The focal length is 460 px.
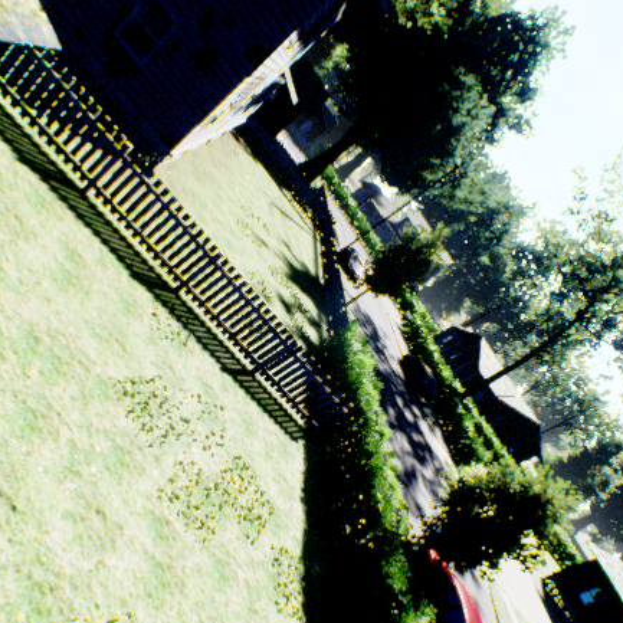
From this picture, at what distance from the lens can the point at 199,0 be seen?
13.1 meters

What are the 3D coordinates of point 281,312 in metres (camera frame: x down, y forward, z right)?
(0.15, 18.65, -1.28)

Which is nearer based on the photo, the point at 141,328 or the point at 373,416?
the point at 141,328

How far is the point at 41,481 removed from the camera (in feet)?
18.3

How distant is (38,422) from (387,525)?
25.9ft

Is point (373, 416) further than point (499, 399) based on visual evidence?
No

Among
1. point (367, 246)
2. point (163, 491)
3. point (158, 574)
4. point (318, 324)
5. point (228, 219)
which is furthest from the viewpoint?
point (367, 246)

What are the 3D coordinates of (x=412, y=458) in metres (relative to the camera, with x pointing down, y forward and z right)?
(7.57, 23.19, 5.07)

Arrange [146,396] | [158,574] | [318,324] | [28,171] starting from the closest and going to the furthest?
[158,574]
[146,396]
[28,171]
[318,324]

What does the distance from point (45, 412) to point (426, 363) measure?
41058mm

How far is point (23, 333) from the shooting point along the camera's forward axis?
6840 millimetres

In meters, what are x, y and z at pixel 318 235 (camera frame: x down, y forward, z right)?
(-5.96, 38.71, 0.41)

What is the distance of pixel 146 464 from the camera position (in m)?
7.35

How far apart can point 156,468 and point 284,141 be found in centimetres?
5635

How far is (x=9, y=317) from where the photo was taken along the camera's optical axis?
6793mm

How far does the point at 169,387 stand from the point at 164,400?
0.51 meters

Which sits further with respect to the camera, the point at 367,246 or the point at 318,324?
the point at 367,246

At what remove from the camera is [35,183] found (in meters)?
9.51

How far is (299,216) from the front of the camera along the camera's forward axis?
36.9 m

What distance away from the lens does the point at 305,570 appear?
9447 mm

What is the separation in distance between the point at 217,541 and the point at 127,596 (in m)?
2.27

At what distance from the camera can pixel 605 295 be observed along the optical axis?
39338 millimetres

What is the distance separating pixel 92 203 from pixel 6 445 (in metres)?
7.13
